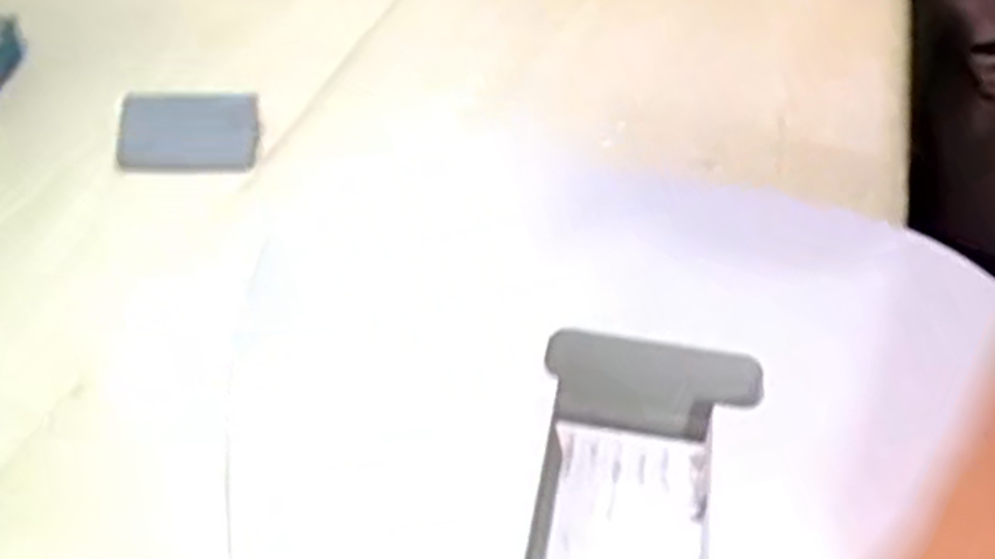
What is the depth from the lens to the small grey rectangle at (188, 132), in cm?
54.9
